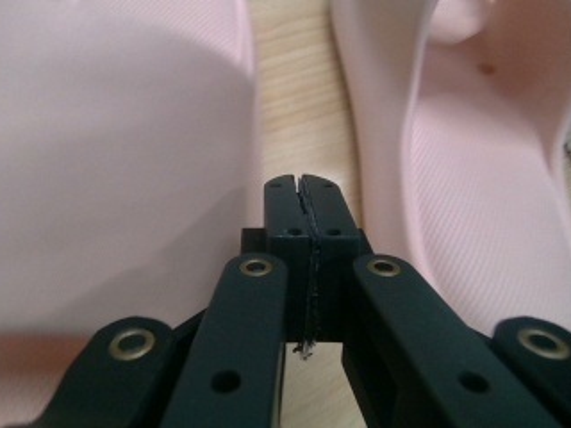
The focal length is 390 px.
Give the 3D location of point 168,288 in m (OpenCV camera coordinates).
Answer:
(-0.039, 0.025, 0.129)

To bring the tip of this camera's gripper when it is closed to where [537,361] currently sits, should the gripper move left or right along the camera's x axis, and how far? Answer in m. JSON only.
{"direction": "right", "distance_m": 0.036}

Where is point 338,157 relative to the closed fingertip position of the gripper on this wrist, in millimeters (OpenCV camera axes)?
(24, -23, 83)

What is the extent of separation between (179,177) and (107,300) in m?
0.058

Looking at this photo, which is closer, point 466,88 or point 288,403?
point 288,403

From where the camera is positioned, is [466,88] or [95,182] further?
[466,88]

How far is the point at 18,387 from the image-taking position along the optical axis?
0.374 feet

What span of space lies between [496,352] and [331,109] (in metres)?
0.163

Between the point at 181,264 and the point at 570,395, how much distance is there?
11.3 cm

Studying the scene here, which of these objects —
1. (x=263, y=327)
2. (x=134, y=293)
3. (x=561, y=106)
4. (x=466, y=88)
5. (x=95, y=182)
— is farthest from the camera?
(x=466, y=88)

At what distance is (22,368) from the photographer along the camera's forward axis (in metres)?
0.117

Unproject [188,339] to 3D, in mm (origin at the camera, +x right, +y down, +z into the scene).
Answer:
(-17, 22, 68)

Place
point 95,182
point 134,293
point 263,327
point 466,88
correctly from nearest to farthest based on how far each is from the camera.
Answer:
point 263,327 < point 134,293 < point 95,182 < point 466,88

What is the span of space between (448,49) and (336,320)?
203 millimetres

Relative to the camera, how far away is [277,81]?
0.674 feet

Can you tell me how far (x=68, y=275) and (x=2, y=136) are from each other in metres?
0.068

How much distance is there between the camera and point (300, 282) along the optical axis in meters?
0.085

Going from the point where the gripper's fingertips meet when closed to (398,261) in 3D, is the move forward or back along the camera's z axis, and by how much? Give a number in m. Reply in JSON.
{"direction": "back", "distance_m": 0.027}

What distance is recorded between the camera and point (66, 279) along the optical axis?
0.130 meters

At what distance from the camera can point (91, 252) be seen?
0.130 meters

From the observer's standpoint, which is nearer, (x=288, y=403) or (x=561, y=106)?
(x=288, y=403)

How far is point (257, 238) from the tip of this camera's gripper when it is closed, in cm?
1.9

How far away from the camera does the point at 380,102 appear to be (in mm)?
179

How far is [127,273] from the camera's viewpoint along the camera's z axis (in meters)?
0.128

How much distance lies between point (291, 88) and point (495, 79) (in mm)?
115

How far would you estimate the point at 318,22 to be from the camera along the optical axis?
239 millimetres

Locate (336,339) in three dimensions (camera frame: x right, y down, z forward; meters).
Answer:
(0.011, 0.028, 0.086)
